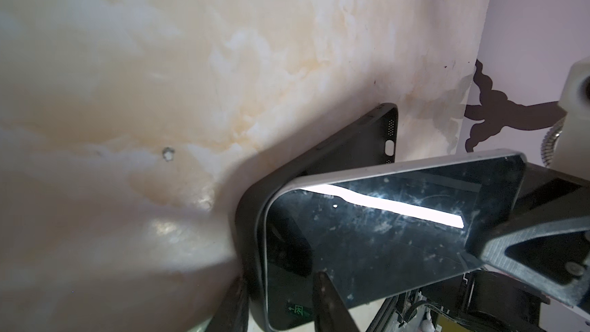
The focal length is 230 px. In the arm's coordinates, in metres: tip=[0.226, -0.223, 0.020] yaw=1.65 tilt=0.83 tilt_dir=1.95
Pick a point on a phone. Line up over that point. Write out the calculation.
Phone: pixel (378, 225)
Where the gripper would land: (277, 291)
Error right in the image ~ 0.042 m
Error up in the image ~ 0.020 m
Image right, in the arm's axes = (cos(yaw), sin(yaw)) = (cos(1.65), sin(1.65)) = (-0.079, 0.997)
Image up, in the arm's axes = (-sin(yaw), cos(yaw)) = (-0.997, -0.079)
Move = error right * image right + error up * image up = 0.042 * (-0.079, 0.997) + 0.020 * (-0.997, -0.079) = (-0.023, 0.040) m
New position = tip + move = (0.226, -0.223) + (-0.023, 0.040) = (0.203, -0.183) m
Distance to move = sqrt((-0.023)**2 + 0.040**2) = 0.046 m
Already lined up (within 0.02 m)? 0.046 >= 0.02, so no
